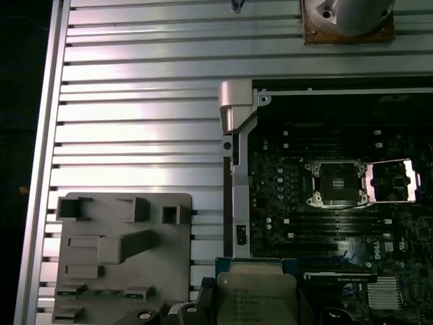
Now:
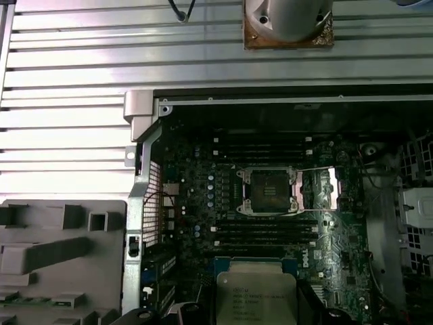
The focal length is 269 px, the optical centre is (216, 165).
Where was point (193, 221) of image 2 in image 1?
[263, 213]
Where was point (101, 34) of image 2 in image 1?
[157, 29]
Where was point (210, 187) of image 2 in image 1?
[280, 180]
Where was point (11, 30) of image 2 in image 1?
[68, 25]
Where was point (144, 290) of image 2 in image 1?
hidden
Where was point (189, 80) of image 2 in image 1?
[250, 74]
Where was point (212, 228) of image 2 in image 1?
[285, 220]
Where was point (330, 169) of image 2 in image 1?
[406, 161]
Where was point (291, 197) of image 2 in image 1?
[361, 190]
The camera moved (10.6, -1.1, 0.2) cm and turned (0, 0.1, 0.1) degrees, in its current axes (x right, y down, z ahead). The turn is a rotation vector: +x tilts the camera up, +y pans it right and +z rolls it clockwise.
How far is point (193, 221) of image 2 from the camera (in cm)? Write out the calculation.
In image 1: (263, 213)
Lens distortion: small
Without the rotation = (263, 213) rotated by (0, -0.1, -0.1) degrees = (263, 213)
Parallax in x = 263 − 193 = 70 px
Pixels from centre = 263 − 216 = 47 px
Depth = (focal length × move right − pixels from centre × move ahead) / parallax = (269 × 10.6 − 47 × 0.2) / 70 = (2851.4 − 9.4) / 70 = 2842 / 70 = 40.6 cm
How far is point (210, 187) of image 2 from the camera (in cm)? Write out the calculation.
In image 1: (280, 180)
Lens distortion: small
Without the rotation = (280, 180) rotated by (0, -0.1, -0.1) degrees = (280, 180)
Parallax in x = 280 − 210 = 70 px
Pixels from centre = 280 − 216 = 64 px
Depth = (focal length × move right − pixels from centre × move ahead) / parallax = (269 × 10.6 − 64 × 0.2) / 70 = (2851.4 − 12.8) / 70 = 2838.6 / 70 = 40.6 cm
